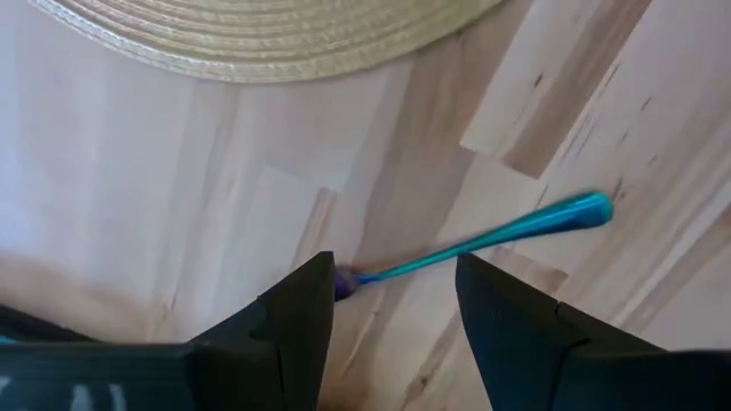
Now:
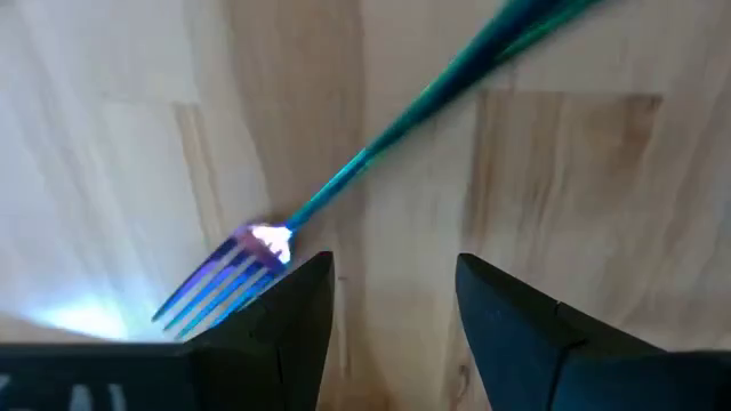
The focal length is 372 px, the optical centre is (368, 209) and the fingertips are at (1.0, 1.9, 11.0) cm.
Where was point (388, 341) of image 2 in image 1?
[386, 356]
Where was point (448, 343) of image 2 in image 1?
[422, 365]
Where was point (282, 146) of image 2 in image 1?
[380, 237]
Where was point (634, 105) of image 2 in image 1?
[557, 274]
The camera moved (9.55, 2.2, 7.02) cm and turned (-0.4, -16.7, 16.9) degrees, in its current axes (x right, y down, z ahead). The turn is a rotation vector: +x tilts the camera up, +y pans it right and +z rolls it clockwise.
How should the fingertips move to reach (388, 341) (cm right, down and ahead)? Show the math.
In image 1: (386, 356)
Lens distortion: small
Corrected for the turn = (386, 356) rotated by (0.4, 16.7, -16.9) degrees = (544, 335)
Shift in x = 544 - 388 = 156 px
Pixels from centre = 544 - 368 = 176 px
Depth = (focal length · move right - pixels from centre · move ahead) / shift = (372 · 9.55 - 176 · 7.02) / 156 = (3552.6 - 1235.52) / 156 = 2317.08 / 156 = 14.9 cm
Right of the camera = (x - centre x) · depth / focal length = (388 - 368) · 14.9 / 372 = 0.8 cm
Down from the camera = (y - centre y) · depth / focal length = (341 - 209) · 14.9 / 372 = 5.3 cm
Offset = (right, down, depth) - fingertips = (0.8, 5.3, 14.9) - (1.0, 1.9, 11.0) = (-0.2, 3.4, 3.9) cm
Is that point where the fingertips would close? no
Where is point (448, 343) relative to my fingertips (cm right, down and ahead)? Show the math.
In image 1: (422, 365)
Lens distortion: small
Corrected for the turn = (422, 365) rotated by (0.4, 16.7, -16.9) degrees = (589, 337)
Shift in x = 589 - 448 = 141 px
Pixels from centre = 589 - 368 = 221 px
Depth = (focal length · move right - pixels from centre · move ahead) / shift = (372 · 9.55 - 221 · 7.02) / 141 = (3552.6 - 1551.42) / 141 = 2001.18 / 141 = 14.2 cm
Right of the camera = (x - centre x) · depth / focal length = (448 - 368) · 14.2 / 372 = 3.1 cm
Down from the camera = (y - centre y) · depth / focal length = (343 - 209) · 14.2 / 372 = 5.1 cm
Offset = (right, down, depth) - fingertips = (3.1, 5.1, 14.2) - (1.0, 1.9, 11.0) = (2.1, 3.2, 3.2) cm
Is that point where the fingertips would close? no
